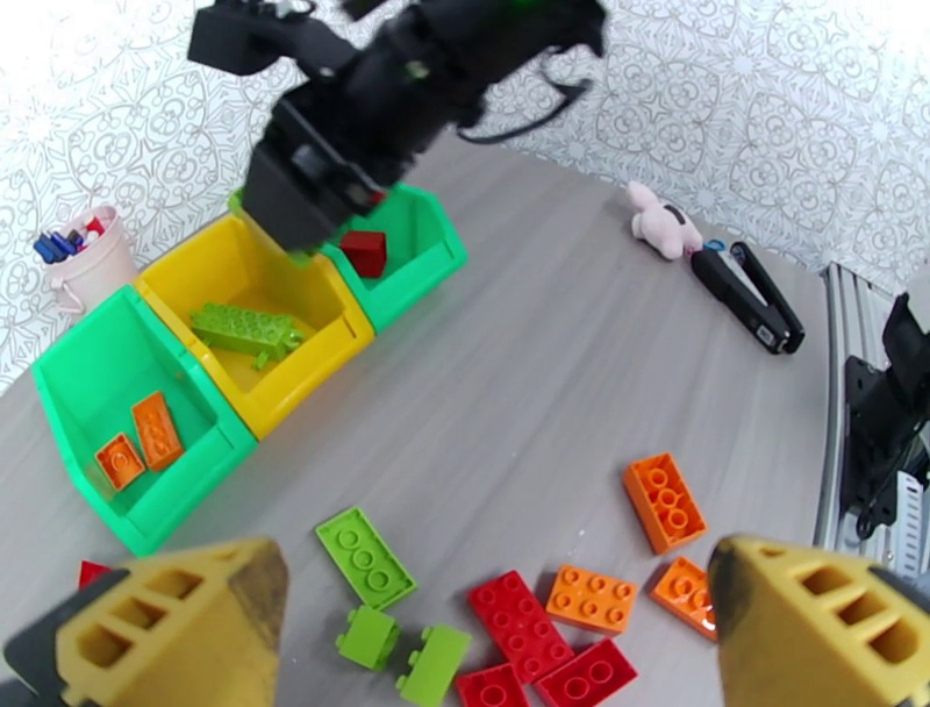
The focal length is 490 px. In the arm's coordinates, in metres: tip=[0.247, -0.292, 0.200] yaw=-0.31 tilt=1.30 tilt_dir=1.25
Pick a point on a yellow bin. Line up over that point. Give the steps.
Yellow bin: at (227, 263)
Where the gripper would land: (469, 672)
Gap right in the picture ≈ -0.230 m
Gap up in the picture ≈ 0.300 m
Picture right, in the arm's axes = (cos(yaw), sin(yaw)) = (cos(-0.31), sin(-0.31)) = (0.952, -0.305)
Picture up, in the arm's axes = (-sin(yaw), cos(yaw)) = (0.305, 0.952)
Move = gap right × picture right + gap up × picture up = -0.230 × (0.952, -0.305) + 0.300 × (0.305, 0.952) = (-0.127, 0.356) m
New position = tip + move = (0.247, -0.292) + (-0.127, 0.356) = (0.120, 0.064) m
Distance to move = √((-0.127)² + 0.356²) = 0.378 m
Lined up before the move (within 0.02 m)? 0.378 ≥ 0.02, so no
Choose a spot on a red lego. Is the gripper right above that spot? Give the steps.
Red lego: at (505, 605)
Where the gripper would land: (469, 672)
Gap right in the picture ≈ 0.019 m
Gap up in the picture ≈ 0.042 m
Picture right, in the arm's axes = (cos(yaw), sin(yaw)) = (cos(-0.31), sin(-0.31)) = (0.952, -0.305)
Picture up, in the arm's axes = (-sin(yaw), cos(yaw)) = (0.305, 0.952)
Move = gap right × picture right + gap up × picture up = 0.019 × (0.952, -0.305) + 0.042 × (0.305, 0.952) = (0.031, 0.034) m
New position = tip + move = (0.247, -0.292) + (0.031, 0.034) = (0.278, -0.258) m
Distance to move = √(0.031² + 0.034²) = 0.046 m
Lined up (within 0.02 m)? 0.046 ≥ 0.02, so no
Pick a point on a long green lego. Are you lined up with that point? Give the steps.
Long green lego: at (424, 688)
Where the gripper would land: (469, 672)
Gap right in the picture ≈ -0.023 m
Gap up in the picture ≈ -0.011 m
Picture right, in the arm's axes = (cos(yaw), sin(yaw)) = (cos(-0.31), sin(-0.31)) = (0.952, -0.305)
Picture up, in the arm's axes = (-sin(yaw), cos(yaw)) = (0.305, 0.952)
Move = gap right × picture right + gap up × picture up = -0.023 × (0.952, -0.305) + (-0.011) × (0.305, 0.952) = (-0.025, -0.003) m
New position = tip + move = (0.247, -0.292) + (-0.025, -0.003) = (0.222, -0.295) m
Distance to move = √((-0.025)² + (-0.003)²) = 0.025 m
Lined up (within 0.02 m)? 0.025 ≥ 0.02, so no
